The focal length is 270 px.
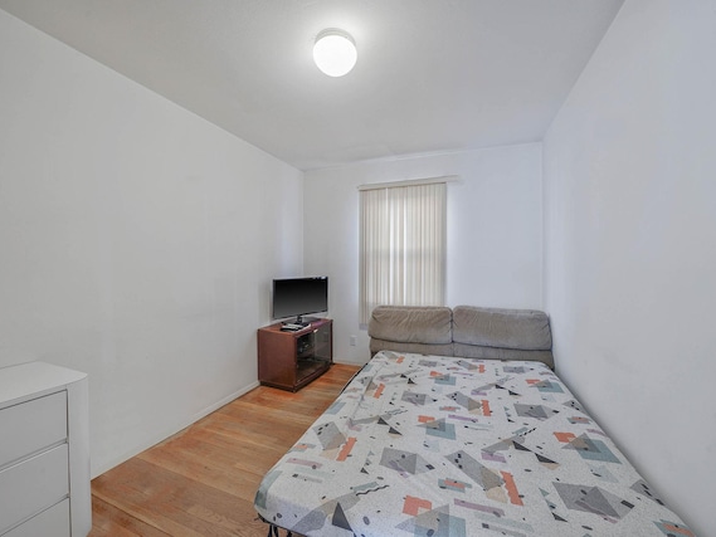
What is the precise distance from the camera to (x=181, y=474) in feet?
5.95

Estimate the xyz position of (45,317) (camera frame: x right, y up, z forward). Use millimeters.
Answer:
(-1759, -277, 1605)

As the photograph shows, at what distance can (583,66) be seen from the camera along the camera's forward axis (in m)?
1.73

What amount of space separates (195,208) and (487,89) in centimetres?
257

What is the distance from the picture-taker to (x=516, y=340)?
8.45 ft

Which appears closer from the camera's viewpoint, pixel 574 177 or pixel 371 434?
pixel 371 434

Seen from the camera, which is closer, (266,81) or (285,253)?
(266,81)

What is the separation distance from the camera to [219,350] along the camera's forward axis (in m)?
2.68

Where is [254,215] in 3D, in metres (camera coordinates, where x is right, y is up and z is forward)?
(-1.14, 0.59, 3.09)

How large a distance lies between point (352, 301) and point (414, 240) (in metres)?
1.15

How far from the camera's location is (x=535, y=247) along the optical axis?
2.91 metres

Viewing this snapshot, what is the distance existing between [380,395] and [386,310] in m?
1.38

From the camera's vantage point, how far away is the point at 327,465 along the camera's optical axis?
1172 millimetres

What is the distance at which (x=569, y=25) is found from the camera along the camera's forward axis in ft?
4.67

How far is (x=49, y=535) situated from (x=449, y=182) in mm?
3866

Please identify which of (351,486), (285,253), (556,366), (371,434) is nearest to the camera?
(351,486)

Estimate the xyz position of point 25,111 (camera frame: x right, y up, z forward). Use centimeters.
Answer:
(-180, 85, 155)

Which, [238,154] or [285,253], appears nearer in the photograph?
[238,154]

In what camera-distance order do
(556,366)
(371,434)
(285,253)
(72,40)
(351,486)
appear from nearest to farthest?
(351,486) → (371,434) → (72,40) → (556,366) → (285,253)

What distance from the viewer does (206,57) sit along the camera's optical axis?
1.73 metres

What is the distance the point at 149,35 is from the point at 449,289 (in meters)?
3.22

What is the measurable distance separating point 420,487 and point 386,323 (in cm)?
201

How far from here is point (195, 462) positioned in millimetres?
1929
